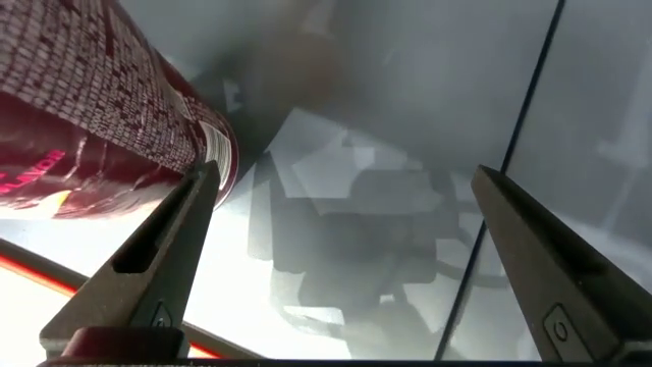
- farther from lens, the point at [451, 251] or the point at [503, 240]: the point at [451, 251]
- the point at [278, 166] or the point at [151, 270] in front: the point at [151, 270]
- camera depth of the point at [91, 300]: 6.8 centimeters
- the point at [544, 69] observed depth: 19.7 centimeters
- the point at [396, 163] camera range: 18.7 centimeters
